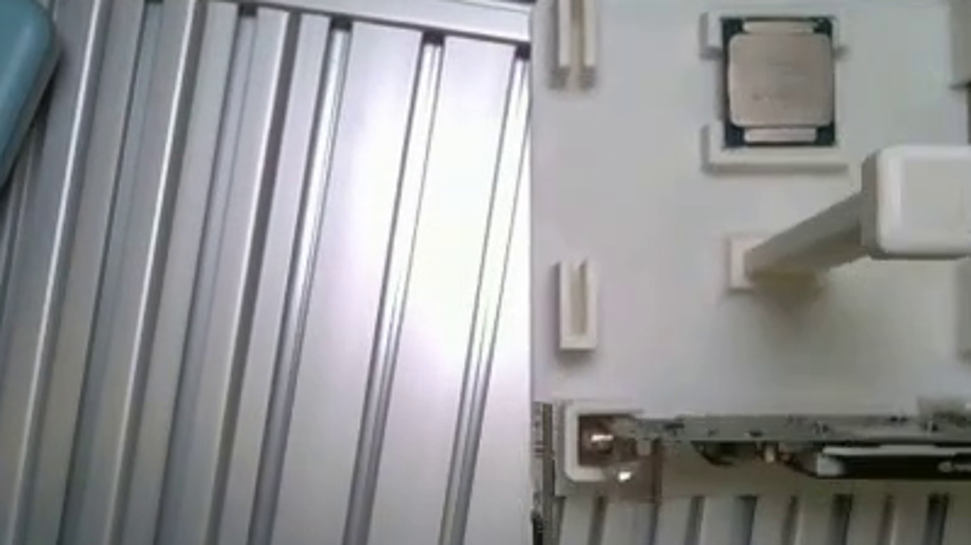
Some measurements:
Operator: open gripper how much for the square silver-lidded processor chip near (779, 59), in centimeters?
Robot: Just about 4.3 cm.
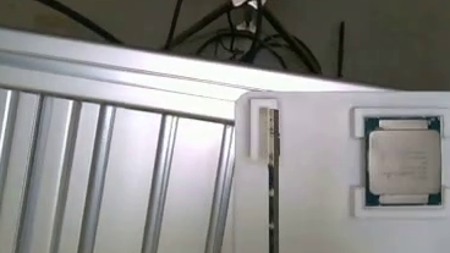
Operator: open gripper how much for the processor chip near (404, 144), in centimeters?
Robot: Just about 4.3 cm.
